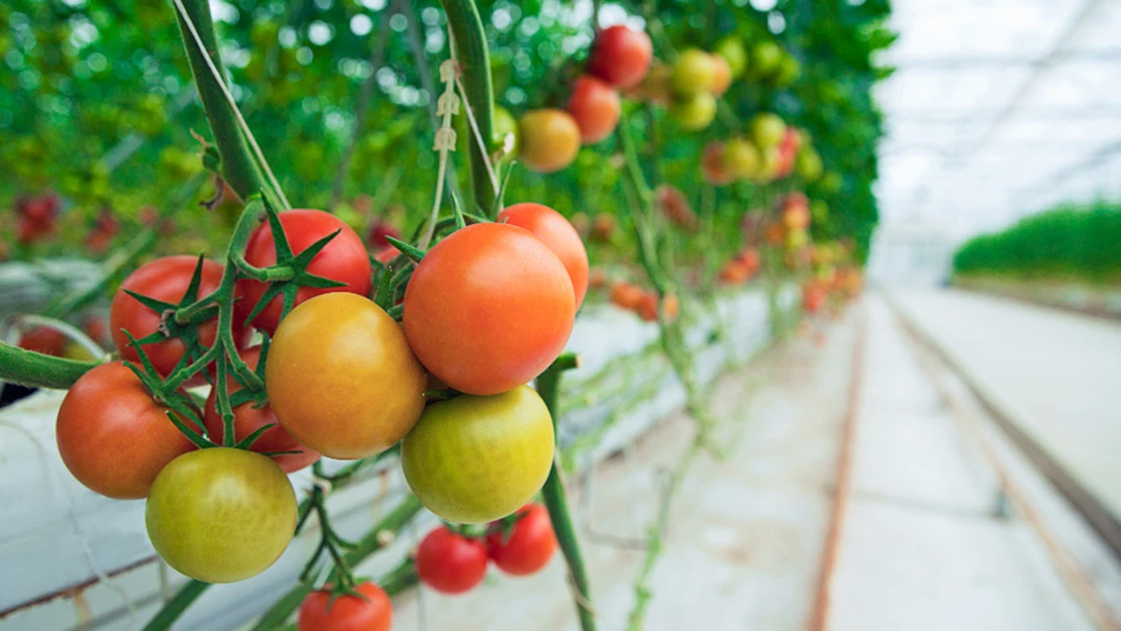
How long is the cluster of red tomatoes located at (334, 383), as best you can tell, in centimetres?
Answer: 21.8
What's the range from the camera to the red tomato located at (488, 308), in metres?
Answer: 0.283
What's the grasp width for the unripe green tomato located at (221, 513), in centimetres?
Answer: 6.0
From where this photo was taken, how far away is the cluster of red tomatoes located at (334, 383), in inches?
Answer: 10.9
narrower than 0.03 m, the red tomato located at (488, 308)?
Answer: no
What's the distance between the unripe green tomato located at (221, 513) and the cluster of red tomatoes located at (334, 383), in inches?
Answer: 2.7
